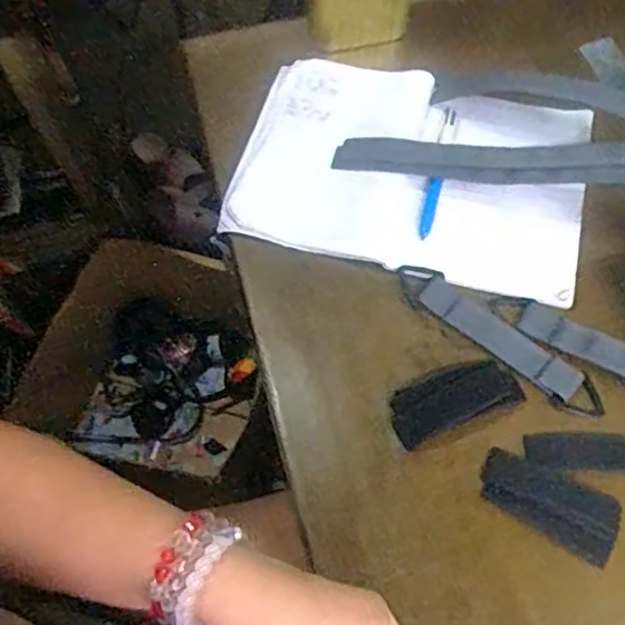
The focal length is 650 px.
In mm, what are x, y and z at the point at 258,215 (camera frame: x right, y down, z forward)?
(-46, -82, 553)

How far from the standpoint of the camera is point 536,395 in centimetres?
47.3

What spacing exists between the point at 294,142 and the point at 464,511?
1.154 ft

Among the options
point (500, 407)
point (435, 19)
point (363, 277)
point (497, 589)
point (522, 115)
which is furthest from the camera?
point (435, 19)

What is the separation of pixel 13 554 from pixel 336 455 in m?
0.210

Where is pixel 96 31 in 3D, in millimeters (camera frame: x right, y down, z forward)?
(-260, -337, 786)

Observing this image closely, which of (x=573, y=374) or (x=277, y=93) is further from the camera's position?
(x=277, y=93)

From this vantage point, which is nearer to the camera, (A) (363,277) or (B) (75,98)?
(A) (363,277)

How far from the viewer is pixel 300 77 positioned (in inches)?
25.54

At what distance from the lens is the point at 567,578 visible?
1.361 ft

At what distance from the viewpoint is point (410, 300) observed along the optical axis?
0.516 metres

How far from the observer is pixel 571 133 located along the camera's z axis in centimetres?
59.2

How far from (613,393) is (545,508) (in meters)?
0.099

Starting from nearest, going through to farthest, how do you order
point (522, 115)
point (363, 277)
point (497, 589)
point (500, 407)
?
point (497, 589), point (500, 407), point (363, 277), point (522, 115)

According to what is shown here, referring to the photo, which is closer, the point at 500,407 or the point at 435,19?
the point at 500,407

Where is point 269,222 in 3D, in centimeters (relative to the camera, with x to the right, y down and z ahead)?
(-3.6, -7.6, 55.1)

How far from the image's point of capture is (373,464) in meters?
0.456

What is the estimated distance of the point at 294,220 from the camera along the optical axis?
1.813 ft

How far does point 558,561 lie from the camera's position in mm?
421

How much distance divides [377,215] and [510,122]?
16.7 cm

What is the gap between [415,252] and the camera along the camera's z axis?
1.749 feet

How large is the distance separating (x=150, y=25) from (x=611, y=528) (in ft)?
2.383

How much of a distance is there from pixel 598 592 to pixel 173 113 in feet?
2.907
